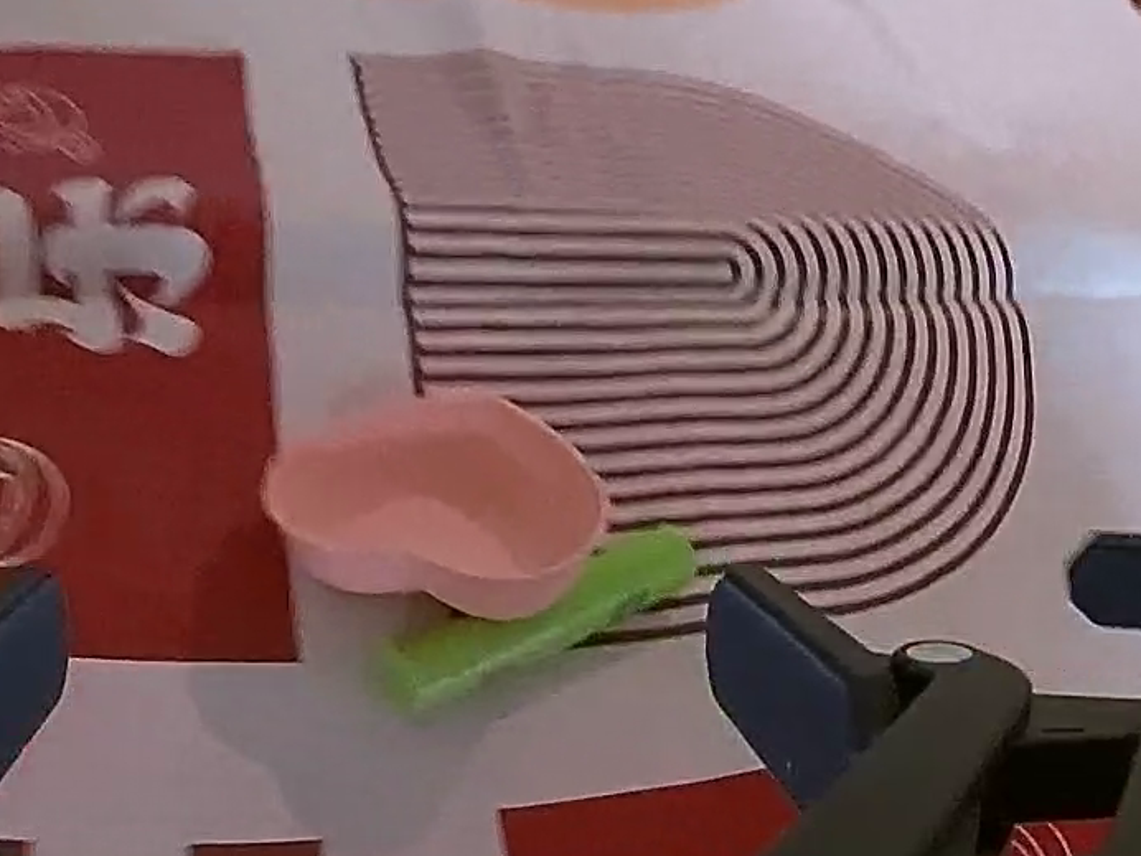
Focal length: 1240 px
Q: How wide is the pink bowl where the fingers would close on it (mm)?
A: 76 mm
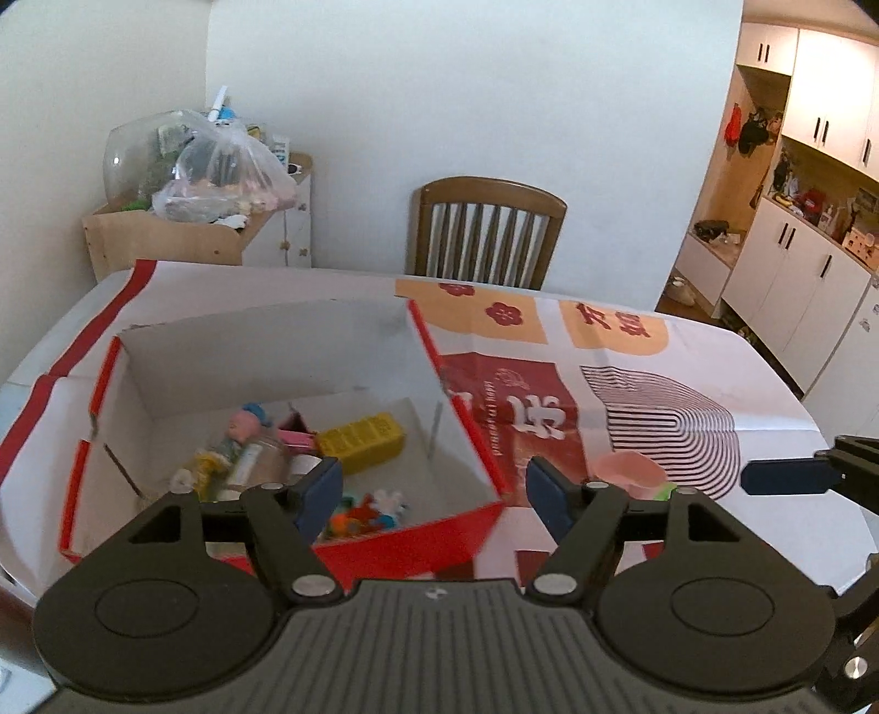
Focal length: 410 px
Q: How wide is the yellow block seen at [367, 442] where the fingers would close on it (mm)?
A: 40 mm
